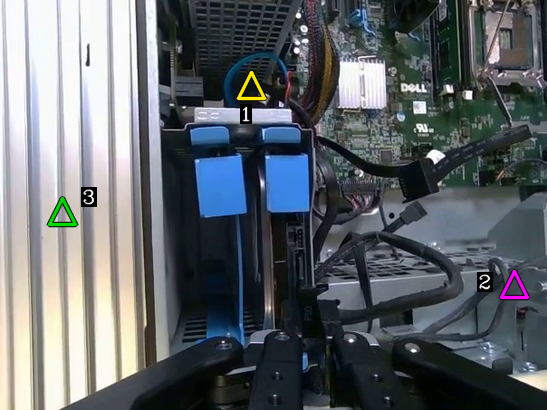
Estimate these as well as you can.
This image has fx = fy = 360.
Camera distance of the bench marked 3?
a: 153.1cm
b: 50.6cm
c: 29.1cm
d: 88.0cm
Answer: c: 29.1cm
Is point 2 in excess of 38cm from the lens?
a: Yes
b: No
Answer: b: No
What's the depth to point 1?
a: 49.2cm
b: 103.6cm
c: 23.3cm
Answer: c: 23.3cm
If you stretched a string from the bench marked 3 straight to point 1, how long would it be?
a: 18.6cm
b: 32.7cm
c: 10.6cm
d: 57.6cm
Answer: a: 18.6cm
